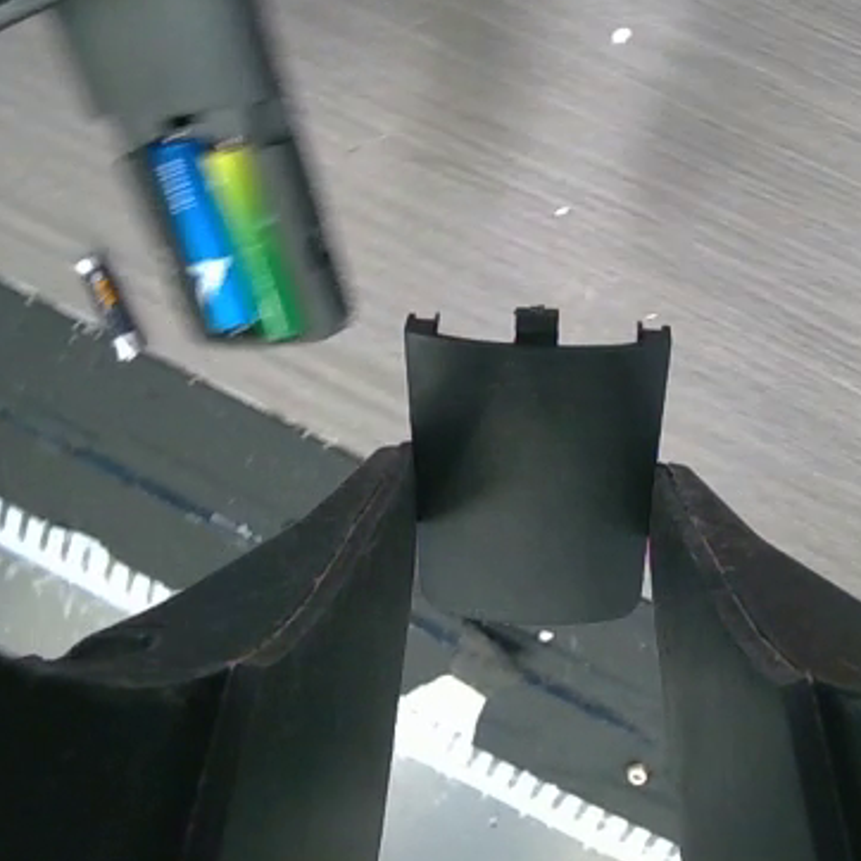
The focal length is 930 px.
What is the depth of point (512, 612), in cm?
15.3
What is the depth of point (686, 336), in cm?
33.7
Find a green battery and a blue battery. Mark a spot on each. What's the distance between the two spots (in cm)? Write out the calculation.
Green battery: pixel (231, 172), depth ≈ 18.0 cm
Blue battery: pixel (222, 288), depth ≈ 19.5 cm
Gap across the image ≈ 2.3 cm
Depth gap = 19.5 − 18.0 = 1.5 cm
Total distance = √(gap across the image² + depth gap²) = √(2.3² + 1.5²) = 2.7 cm
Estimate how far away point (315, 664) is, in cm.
7.6
